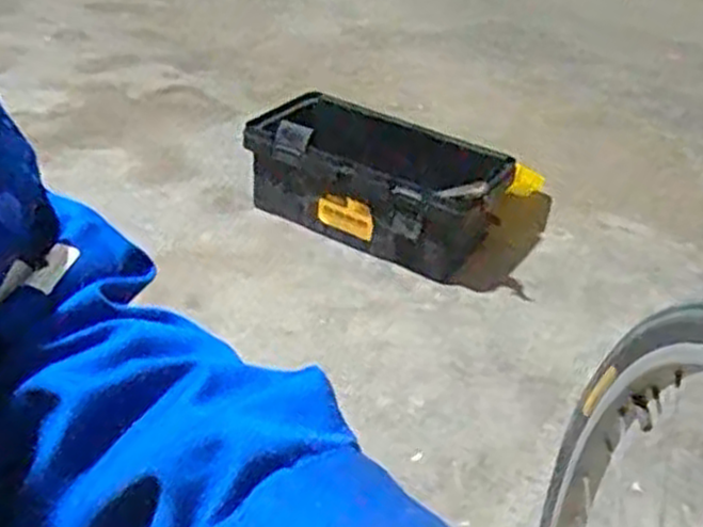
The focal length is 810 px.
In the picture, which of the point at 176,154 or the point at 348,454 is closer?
the point at 348,454

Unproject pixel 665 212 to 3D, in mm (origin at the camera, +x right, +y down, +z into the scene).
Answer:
(648, -105, 1647)

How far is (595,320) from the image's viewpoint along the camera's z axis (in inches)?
50.99

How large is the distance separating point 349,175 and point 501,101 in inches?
33.03

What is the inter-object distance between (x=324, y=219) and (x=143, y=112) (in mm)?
711

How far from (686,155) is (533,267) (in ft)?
2.301

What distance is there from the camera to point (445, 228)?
130.3 centimetres

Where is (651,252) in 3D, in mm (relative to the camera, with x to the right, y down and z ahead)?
(553, -21, 1473)

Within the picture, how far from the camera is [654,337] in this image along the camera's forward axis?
480 mm

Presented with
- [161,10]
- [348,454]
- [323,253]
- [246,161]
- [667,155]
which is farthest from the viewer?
[161,10]

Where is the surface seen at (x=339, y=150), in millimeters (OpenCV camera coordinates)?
(-20, -191, 1376)

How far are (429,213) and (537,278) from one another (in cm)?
24.4

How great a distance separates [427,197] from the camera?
1298mm

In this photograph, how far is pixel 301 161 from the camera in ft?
4.572

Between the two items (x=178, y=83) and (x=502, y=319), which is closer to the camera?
(x=502, y=319)

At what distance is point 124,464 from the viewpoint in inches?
10.87

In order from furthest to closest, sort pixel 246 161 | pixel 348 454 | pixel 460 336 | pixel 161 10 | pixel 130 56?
pixel 161 10 > pixel 130 56 > pixel 246 161 > pixel 460 336 > pixel 348 454

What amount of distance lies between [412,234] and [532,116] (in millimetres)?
799

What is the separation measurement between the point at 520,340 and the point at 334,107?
555 mm

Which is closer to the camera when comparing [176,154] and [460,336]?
[460,336]

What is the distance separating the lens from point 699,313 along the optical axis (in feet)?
1.400

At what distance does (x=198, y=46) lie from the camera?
2403 mm

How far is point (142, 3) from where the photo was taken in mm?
2622
